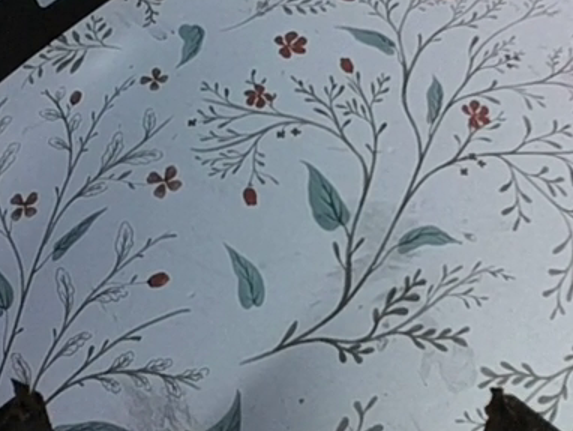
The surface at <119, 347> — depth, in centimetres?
About 17.7 cm from the camera.
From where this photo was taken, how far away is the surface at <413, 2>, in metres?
0.258 m.
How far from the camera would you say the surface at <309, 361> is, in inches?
Roughly 7.1 in from the viewpoint.
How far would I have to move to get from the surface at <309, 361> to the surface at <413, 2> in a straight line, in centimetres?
I'd say 19.5 cm.
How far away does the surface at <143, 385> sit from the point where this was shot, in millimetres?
That's 172 mm.
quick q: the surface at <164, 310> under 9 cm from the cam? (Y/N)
N
